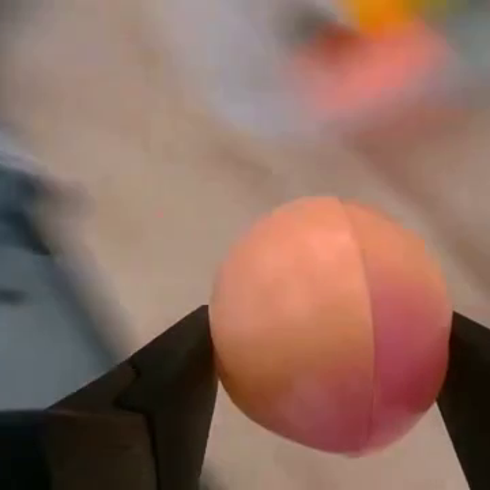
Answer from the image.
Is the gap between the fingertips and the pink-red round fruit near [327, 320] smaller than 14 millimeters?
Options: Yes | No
No

